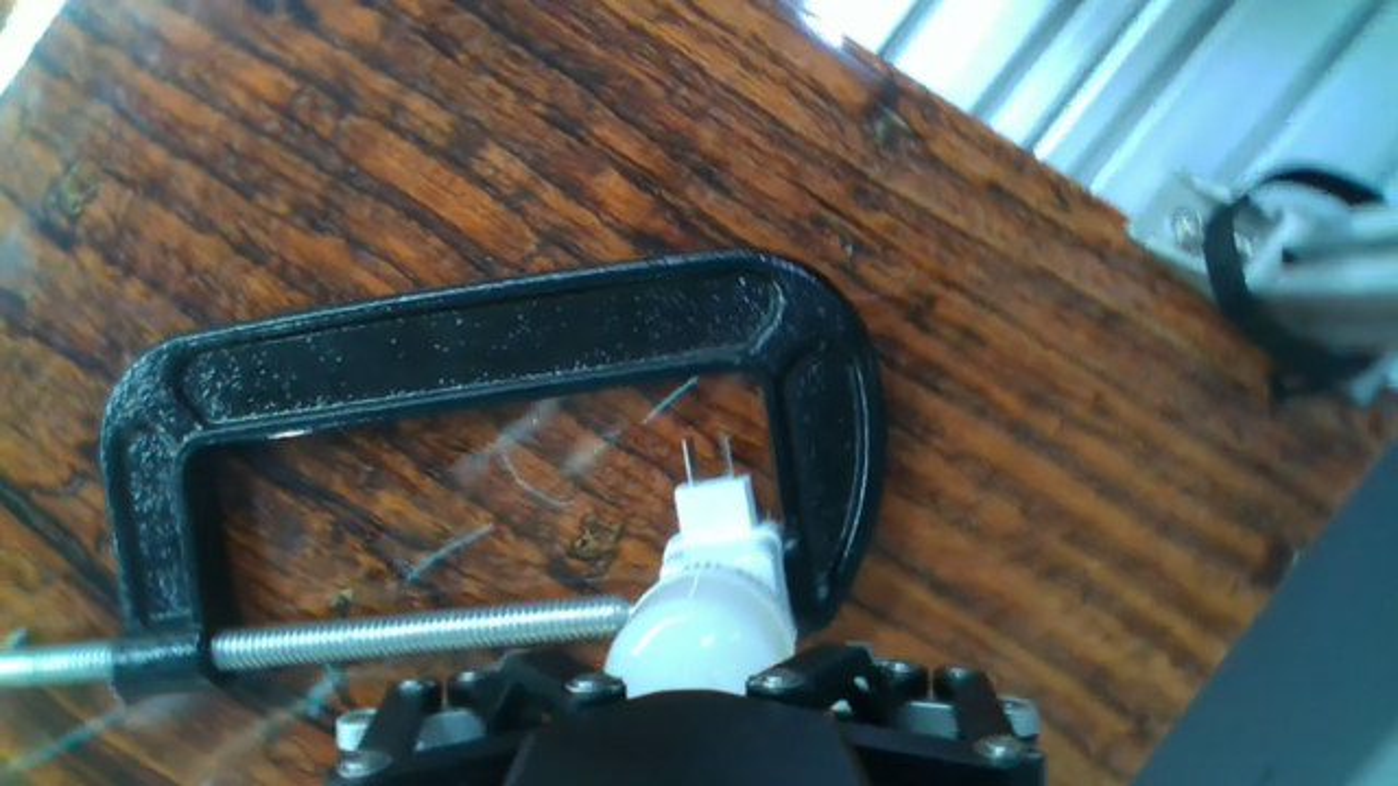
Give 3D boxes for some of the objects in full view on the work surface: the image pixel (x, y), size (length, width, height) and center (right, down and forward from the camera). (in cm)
1. black metal C-clamp: [772, 322]; [28.7, 12.9, 2.8]; [-7.9, 2.6, 35.9] cm

